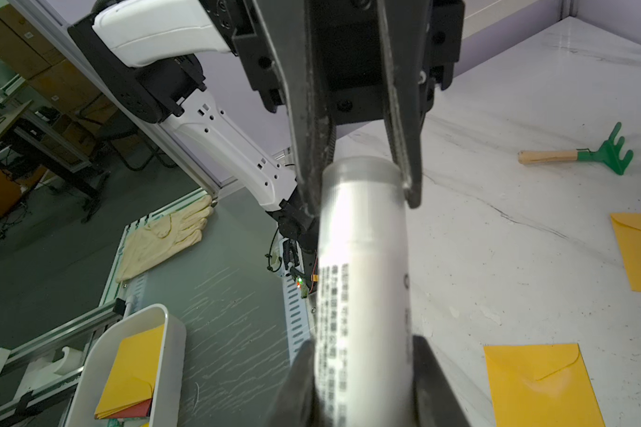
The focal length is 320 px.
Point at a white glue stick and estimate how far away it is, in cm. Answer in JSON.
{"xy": [365, 423], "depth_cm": 6.5}
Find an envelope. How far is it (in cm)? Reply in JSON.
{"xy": [550, 423], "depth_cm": 35.3}
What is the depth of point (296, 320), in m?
0.539
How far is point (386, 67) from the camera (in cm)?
10.3
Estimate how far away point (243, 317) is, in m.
0.581
